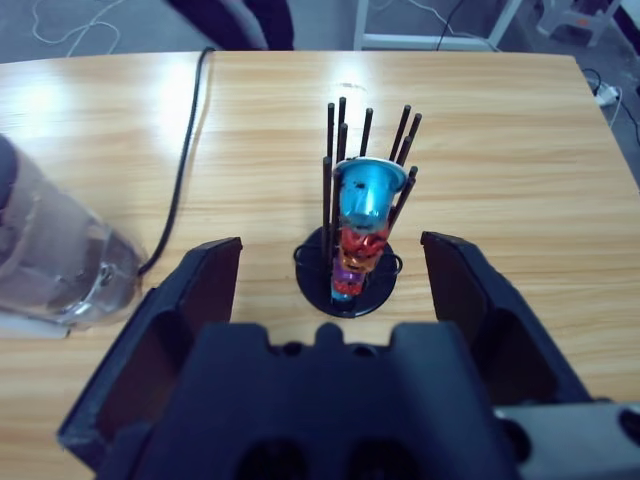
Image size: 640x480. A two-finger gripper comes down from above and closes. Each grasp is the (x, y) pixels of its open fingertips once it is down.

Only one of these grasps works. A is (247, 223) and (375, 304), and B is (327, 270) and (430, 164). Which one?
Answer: B

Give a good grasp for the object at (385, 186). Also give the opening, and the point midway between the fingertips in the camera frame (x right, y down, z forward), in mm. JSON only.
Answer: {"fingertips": [[301, 149], [417, 249]], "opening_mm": 87, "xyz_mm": [15, -32, 163]}

